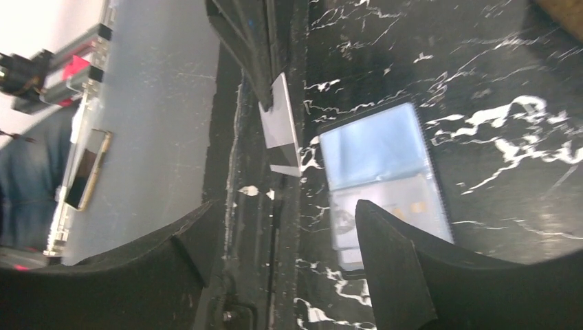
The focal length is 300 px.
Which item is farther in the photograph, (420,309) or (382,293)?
(382,293)

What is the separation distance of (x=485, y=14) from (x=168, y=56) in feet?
1.597

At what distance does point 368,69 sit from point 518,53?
0.128 meters

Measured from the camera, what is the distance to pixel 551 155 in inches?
8.56

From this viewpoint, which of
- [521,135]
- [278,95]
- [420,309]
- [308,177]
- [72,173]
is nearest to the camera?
[420,309]

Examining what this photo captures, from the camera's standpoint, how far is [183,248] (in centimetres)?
11.1

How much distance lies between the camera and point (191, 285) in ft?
0.385

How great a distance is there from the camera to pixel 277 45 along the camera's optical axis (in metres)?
0.167

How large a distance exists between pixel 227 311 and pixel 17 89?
2.901 feet

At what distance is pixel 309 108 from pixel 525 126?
202mm

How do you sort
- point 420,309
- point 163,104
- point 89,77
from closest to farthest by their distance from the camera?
point 420,309, point 163,104, point 89,77

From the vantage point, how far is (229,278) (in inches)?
13.97

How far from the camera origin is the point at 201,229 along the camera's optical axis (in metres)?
0.129

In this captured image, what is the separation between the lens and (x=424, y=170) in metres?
0.256

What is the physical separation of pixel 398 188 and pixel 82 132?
70.1cm

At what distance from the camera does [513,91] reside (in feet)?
0.784

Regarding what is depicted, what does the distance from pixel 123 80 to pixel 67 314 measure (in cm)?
67.2

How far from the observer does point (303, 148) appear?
338 millimetres

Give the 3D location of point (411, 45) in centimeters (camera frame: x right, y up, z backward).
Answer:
(11.9, 12.2, -29.4)

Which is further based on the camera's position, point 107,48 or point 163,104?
point 107,48

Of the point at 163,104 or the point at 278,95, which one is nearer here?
the point at 278,95

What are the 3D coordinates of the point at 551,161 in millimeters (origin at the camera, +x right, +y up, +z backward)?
(191, 5, -217)

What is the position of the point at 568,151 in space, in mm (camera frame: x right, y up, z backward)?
(200, 12, -213)
